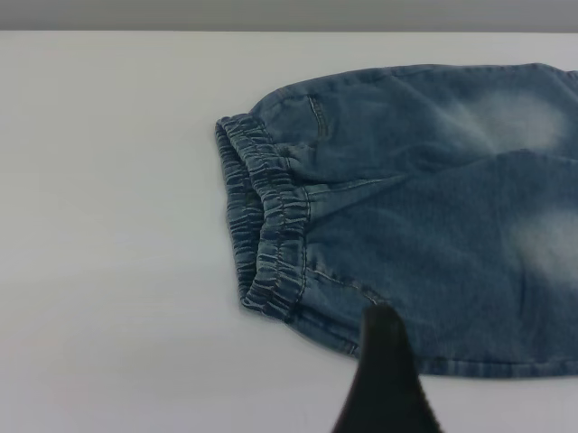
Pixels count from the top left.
grip width for the hem near [267, 207] - 79 mm.
the hem near [267, 207] distance from lens - 518 mm.
